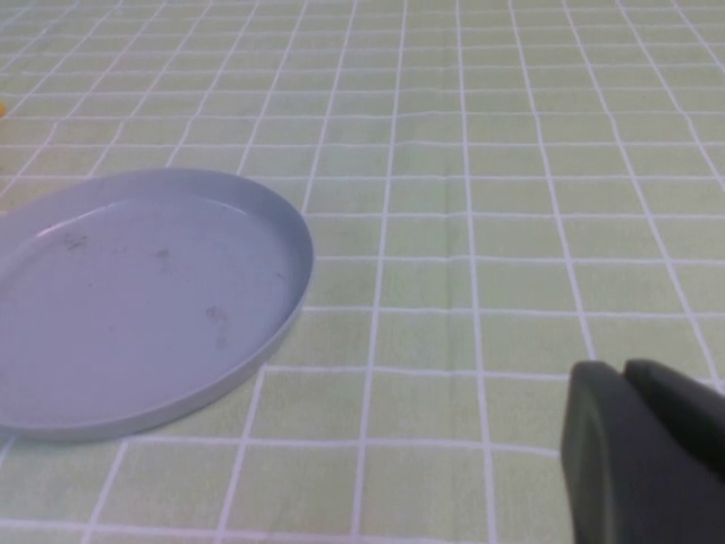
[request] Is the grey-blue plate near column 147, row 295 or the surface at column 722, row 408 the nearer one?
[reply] the surface at column 722, row 408
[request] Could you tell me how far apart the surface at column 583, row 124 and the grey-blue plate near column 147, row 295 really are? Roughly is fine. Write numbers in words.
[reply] thirty-one centimetres
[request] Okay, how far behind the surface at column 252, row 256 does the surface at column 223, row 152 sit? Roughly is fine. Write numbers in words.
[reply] nine centimetres
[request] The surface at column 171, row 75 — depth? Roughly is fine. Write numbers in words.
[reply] fifty-five centimetres
